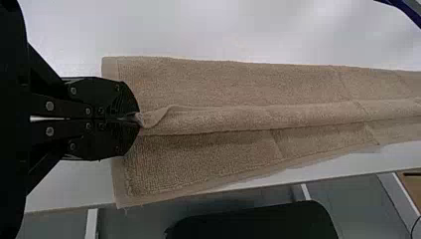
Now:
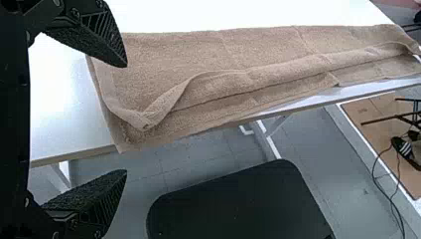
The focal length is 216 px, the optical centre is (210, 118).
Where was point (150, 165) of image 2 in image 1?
hidden
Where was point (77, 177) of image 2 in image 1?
hidden
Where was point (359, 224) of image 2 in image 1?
out of view
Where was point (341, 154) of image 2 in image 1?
[375, 203]
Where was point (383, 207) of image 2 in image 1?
out of view
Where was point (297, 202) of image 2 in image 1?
out of view
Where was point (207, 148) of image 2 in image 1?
hidden
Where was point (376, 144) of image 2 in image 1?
out of view
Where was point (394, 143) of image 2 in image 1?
out of view
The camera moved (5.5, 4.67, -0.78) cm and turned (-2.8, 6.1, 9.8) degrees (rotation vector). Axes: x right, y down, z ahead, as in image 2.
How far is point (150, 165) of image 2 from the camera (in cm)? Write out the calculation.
Same point in image 1: hidden, so can't triangulate
Depth by eye ≈ 103.3 cm
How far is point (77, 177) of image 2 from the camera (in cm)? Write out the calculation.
Same point in image 1: hidden, so can't triangulate
Depth by eye ≈ 90.9 cm
